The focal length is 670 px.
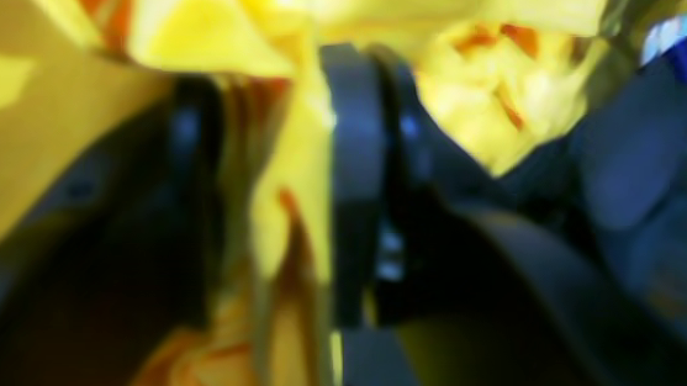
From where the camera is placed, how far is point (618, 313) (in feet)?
0.23

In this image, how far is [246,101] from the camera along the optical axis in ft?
0.32

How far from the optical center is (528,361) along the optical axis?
0.235 ft

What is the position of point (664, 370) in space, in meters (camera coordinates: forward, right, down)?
(0.063, 0.028, 0.015)

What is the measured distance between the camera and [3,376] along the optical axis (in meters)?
0.06

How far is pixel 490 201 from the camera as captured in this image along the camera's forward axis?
3.40 inches

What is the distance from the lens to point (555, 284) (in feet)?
0.23

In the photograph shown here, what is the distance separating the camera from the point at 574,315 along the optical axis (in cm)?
6.8

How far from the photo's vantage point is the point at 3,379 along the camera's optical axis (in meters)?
0.06

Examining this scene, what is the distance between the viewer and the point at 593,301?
70 mm
